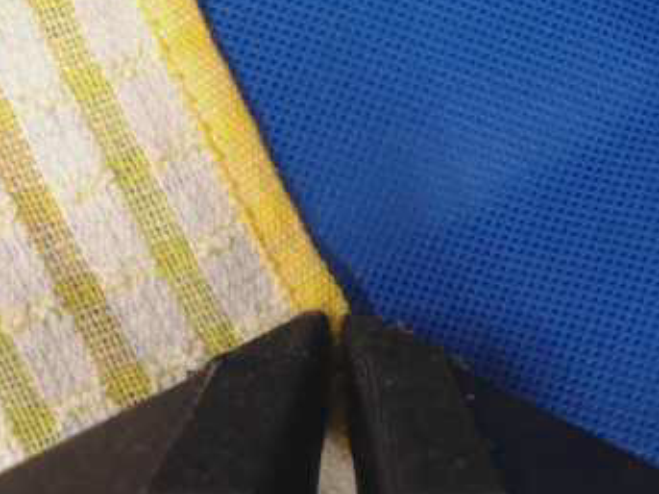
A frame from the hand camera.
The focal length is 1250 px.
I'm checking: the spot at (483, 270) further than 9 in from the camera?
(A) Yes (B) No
(B)
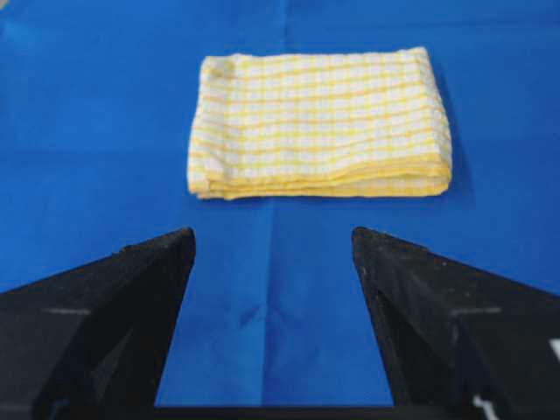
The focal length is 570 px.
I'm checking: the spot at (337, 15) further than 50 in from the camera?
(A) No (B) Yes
(A)
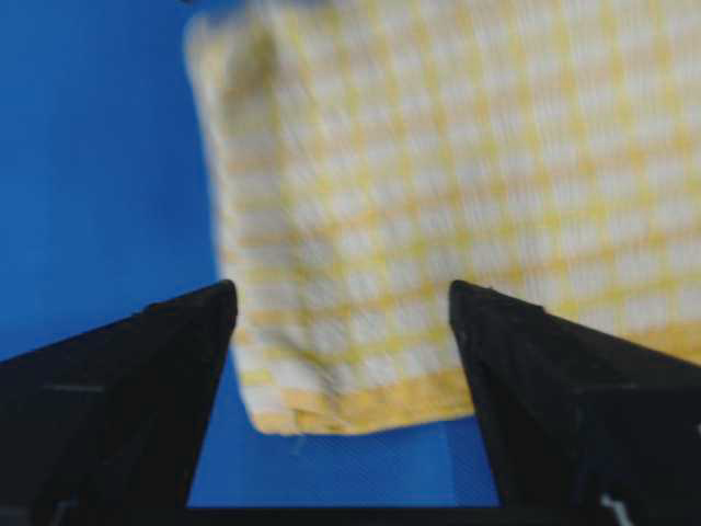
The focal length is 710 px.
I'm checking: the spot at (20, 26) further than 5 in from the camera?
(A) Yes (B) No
(A)
